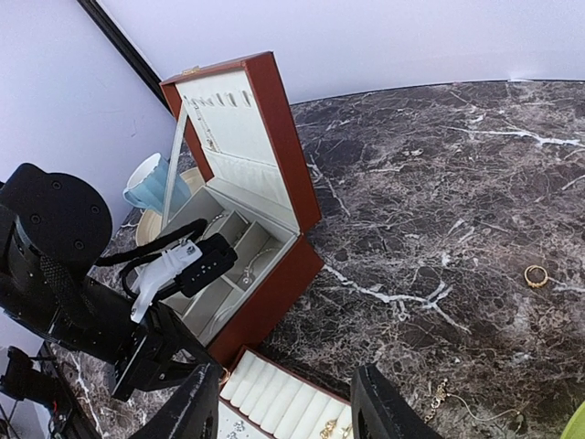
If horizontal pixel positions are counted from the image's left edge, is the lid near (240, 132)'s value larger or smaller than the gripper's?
Smaller
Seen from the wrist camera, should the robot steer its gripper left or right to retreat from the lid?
Right
